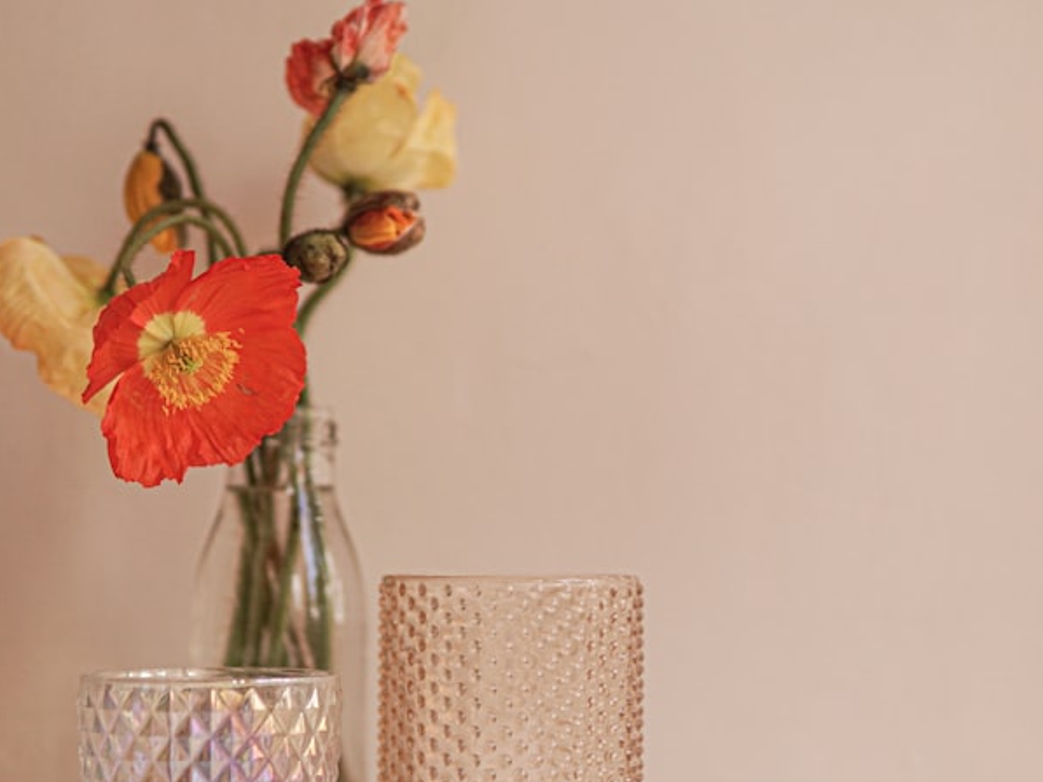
Could you tell me whether the red poppy flower seen at (198, 365) would fit into a gap 41 mm wide? True or false?
false
What's the distance between the clear glass bottle vase seen at (292, 596) and the pale yellow petal seen at (46, 309), in mm? Tell me briefly.
About 127 mm apart.
Can u tell how long the pale yellow petal seen at (46, 309) is
[mm] Tell me briefly.
Somewhere around 64 mm.
Looking at the green flower stem seen at (306, 154), how wide is it, in mm? Tell me briefly.
That'd be about 4 mm.
How wide is the pale yellow petal seen at (46, 309) from the gripper's point of view, in mm? Tell me briefly.
Probably around 40 mm.
